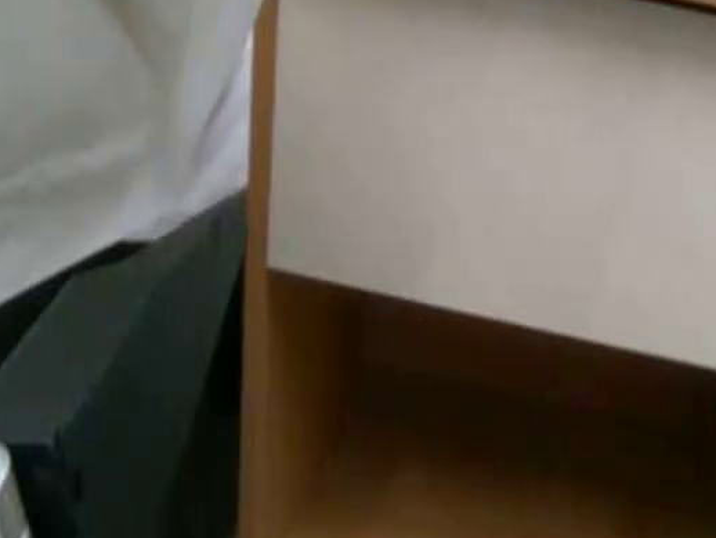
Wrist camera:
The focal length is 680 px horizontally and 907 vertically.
**Question:** If you measured straight from point x=491, y=448 to the table located at x=611, y=162 with a ruler, what would you get?
**Answer:** Approx. 36.0 cm

**Question:** Distance from camera to point x=447, y=11: does it exceed 77 cm?
**Answer:** No

**Question:** What depth does the camera see the table located at x=611, y=162 at?
**Answer:** Approx. 33.0 cm

